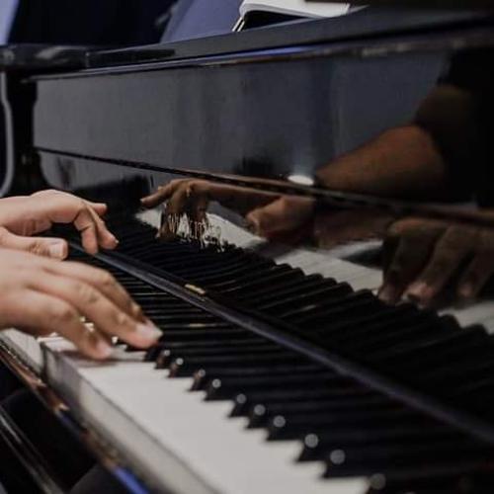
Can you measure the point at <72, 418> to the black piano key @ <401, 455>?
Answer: 23.3 centimeters.
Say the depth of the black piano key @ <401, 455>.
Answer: 73.8 centimeters.
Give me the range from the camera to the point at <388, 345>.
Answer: 84.3 centimeters.
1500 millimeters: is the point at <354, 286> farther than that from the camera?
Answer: Nope.
